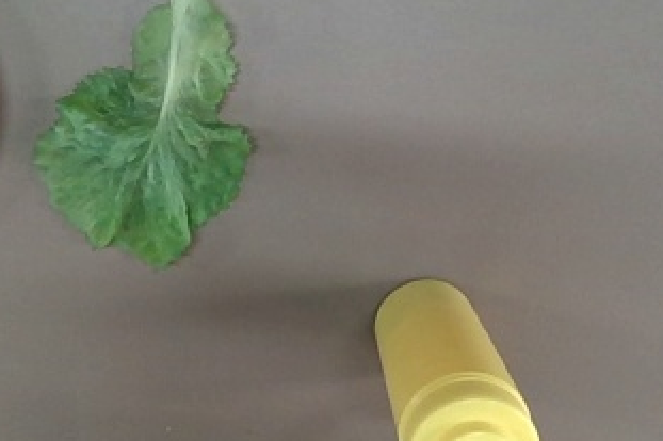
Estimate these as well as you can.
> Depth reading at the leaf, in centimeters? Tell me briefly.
Around 50.5cm.
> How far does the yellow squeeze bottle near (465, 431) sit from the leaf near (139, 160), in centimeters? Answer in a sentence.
It comes to 25.5cm.
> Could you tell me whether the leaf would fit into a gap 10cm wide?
no
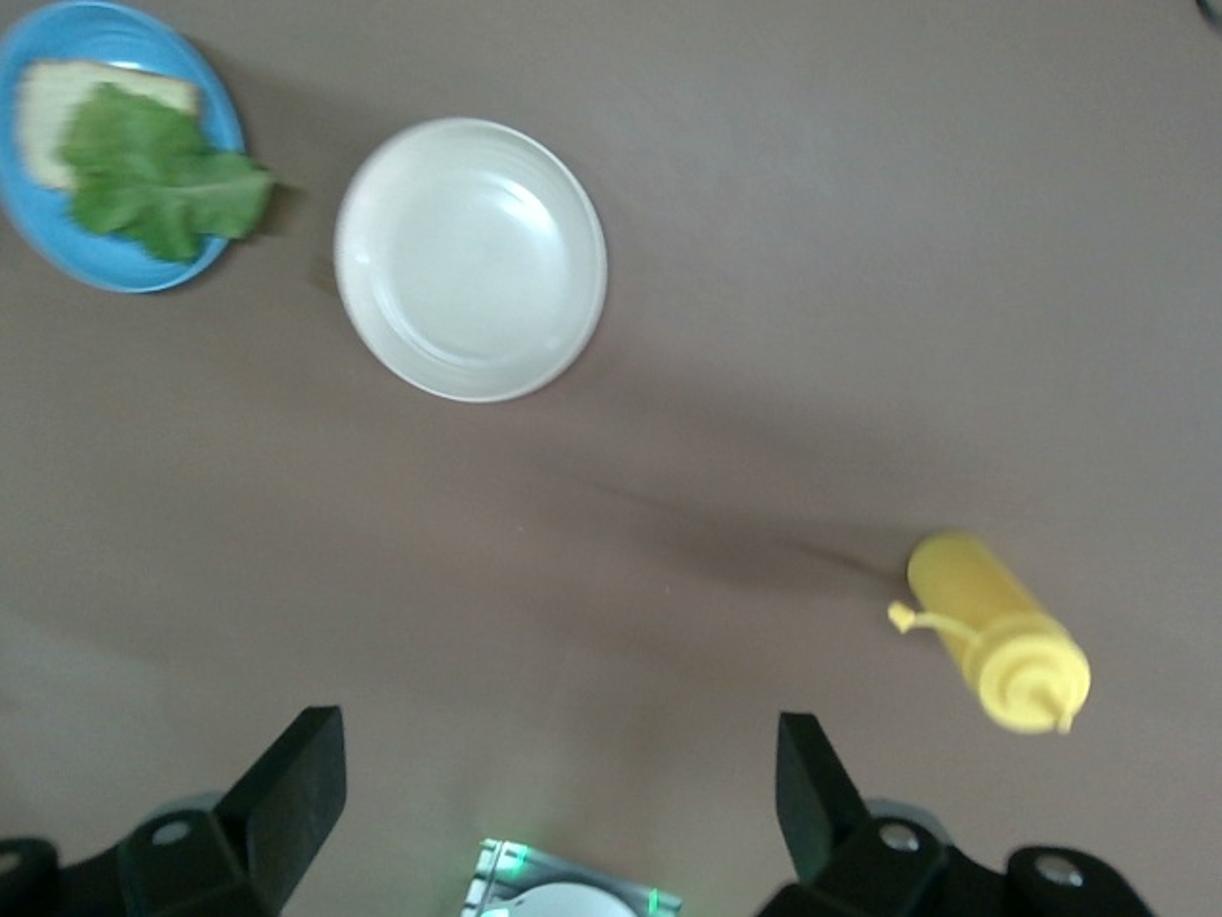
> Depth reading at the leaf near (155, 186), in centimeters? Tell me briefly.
Around 53.4cm.
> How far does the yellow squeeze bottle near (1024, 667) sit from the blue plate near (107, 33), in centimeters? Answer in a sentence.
It comes to 74.2cm.
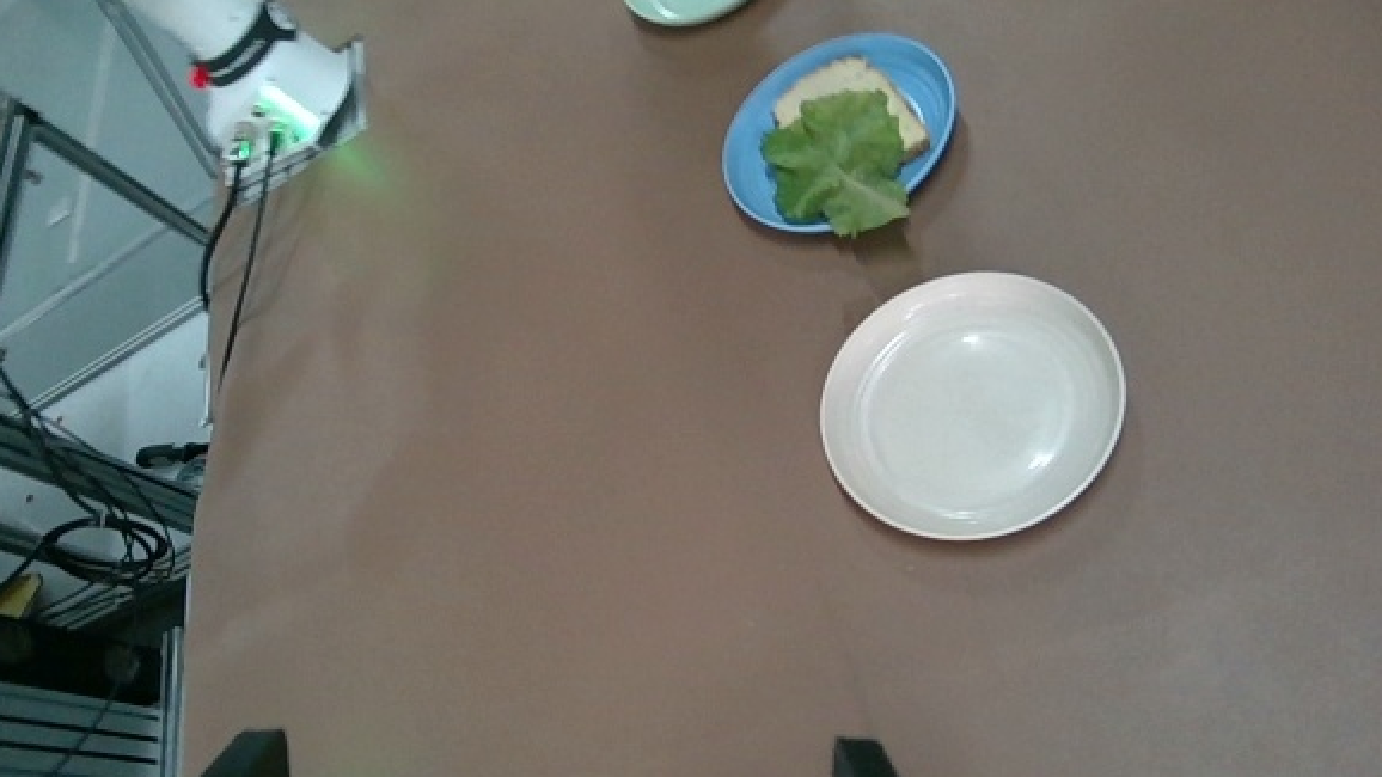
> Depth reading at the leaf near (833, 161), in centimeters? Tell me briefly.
Around 74.7cm.
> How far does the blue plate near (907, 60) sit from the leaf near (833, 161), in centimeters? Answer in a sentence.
It comes to 11.9cm.
